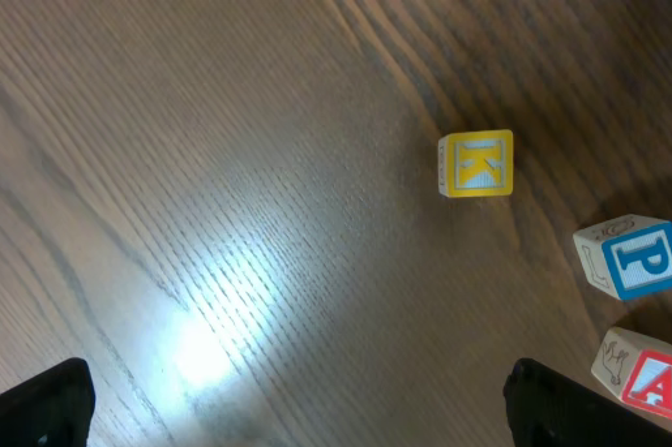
### Which lateral direction should the end effector move to line up with the wooden cube at pixel (647,372)?
right

### Measured from the gripper's fingertips, which is farther: the blue-faced cube at pixel (626,246) or the yellow cube at pixel (473,151)?
blue-faced cube

### Picture-wise, does getting the wooden cube at pixel (647,372) to the blue-faced cube at pixel (626,246) require moving it down or up?
up

